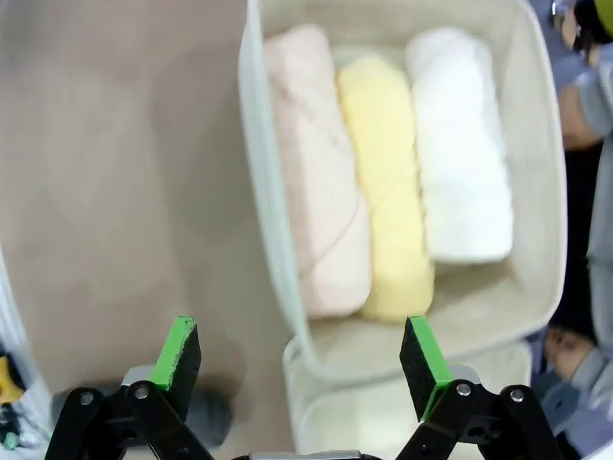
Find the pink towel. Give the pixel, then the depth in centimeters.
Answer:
[316,171], 24.1 centimeters

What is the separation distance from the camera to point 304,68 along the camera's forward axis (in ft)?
0.77

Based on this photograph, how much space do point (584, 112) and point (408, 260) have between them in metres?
0.33

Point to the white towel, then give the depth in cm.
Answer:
(461, 152), 25.7 cm

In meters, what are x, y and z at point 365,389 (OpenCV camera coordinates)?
(0.067, 0.182, 0.383)

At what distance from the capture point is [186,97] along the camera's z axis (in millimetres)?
319

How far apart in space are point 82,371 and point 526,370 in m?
0.48

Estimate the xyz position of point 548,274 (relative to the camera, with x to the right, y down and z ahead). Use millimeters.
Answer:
(203, 36, 255)

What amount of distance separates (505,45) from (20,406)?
90.7 centimetres

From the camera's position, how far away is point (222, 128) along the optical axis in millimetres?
327

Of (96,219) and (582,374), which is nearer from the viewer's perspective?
(96,219)

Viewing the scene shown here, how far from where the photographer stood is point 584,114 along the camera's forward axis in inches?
13.72

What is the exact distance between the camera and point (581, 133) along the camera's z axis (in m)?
0.36

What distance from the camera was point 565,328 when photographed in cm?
44.9

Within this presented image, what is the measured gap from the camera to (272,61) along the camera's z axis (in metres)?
0.23

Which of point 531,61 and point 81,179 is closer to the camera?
point 531,61

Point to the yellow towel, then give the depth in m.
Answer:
(386, 191), 0.280 m

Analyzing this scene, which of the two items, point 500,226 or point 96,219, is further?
point 96,219

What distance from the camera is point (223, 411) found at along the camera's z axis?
12.62 inches

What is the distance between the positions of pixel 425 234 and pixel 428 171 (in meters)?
0.05
